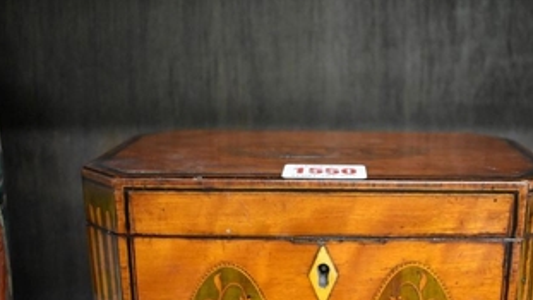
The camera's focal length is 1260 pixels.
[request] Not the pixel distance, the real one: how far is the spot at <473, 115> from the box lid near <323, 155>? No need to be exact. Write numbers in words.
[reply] one hundred forty-six millimetres
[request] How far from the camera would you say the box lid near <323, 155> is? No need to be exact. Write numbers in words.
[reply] five hundred thirty-five millimetres
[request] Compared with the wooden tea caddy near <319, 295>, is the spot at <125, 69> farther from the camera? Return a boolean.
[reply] true
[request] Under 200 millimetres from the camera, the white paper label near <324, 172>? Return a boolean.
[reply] false
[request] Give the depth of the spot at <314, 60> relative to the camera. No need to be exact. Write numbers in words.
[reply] six hundred forty-four millimetres
